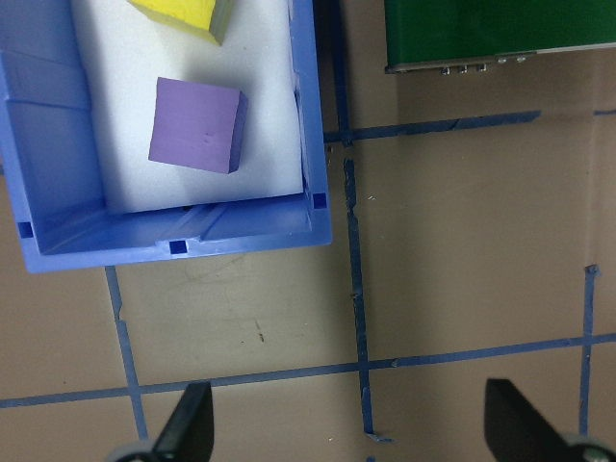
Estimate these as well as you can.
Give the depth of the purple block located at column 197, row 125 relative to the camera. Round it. 32 cm.
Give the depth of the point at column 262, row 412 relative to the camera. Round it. 48 cm.
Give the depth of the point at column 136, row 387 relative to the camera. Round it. 46 cm.
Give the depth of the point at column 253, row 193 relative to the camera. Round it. 39 cm.
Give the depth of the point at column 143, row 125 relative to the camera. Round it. 37 cm.
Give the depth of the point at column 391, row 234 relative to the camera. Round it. 44 cm.
